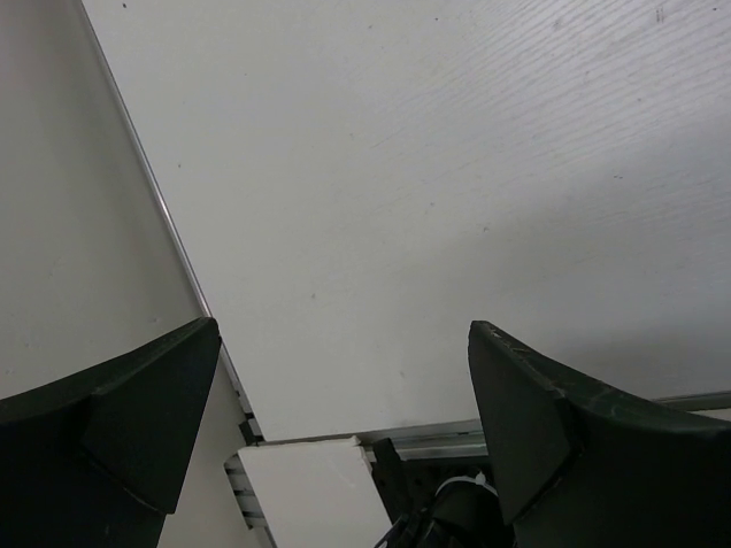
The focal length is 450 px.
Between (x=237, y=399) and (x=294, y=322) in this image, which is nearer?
(x=294, y=322)

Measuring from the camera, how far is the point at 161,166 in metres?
0.484

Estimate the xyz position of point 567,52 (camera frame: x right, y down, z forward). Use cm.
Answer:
(11.3, -12.4, 25.3)

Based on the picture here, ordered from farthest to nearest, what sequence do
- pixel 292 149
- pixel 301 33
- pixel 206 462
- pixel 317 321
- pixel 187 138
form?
pixel 206 462 > pixel 187 138 > pixel 317 321 > pixel 292 149 > pixel 301 33

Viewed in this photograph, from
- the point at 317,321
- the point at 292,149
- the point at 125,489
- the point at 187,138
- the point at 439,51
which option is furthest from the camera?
the point at 187,138

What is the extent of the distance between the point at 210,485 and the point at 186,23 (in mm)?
503

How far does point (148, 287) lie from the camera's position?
0.541 m

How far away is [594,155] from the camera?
25.9 cm

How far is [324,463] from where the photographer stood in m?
0.447

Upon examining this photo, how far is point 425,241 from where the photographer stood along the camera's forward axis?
33.1cm

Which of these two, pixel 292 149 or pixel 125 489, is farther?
pixel 292 149

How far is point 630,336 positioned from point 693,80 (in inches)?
5.54

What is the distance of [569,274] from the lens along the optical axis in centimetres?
28.2

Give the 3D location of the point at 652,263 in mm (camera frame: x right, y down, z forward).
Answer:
(162, -6, 256)

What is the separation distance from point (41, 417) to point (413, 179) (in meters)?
0.286

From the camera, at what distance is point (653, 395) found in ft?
0.893

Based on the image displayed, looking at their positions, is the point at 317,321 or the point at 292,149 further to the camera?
the point at 317,321

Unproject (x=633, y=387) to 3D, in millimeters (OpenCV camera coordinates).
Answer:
(165, 70, 277)

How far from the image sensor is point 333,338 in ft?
1.332

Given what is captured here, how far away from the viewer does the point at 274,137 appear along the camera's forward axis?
38.6cm

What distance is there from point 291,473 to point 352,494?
0.081 m

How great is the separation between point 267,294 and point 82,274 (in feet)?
0.727

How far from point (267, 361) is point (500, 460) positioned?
37.8cm
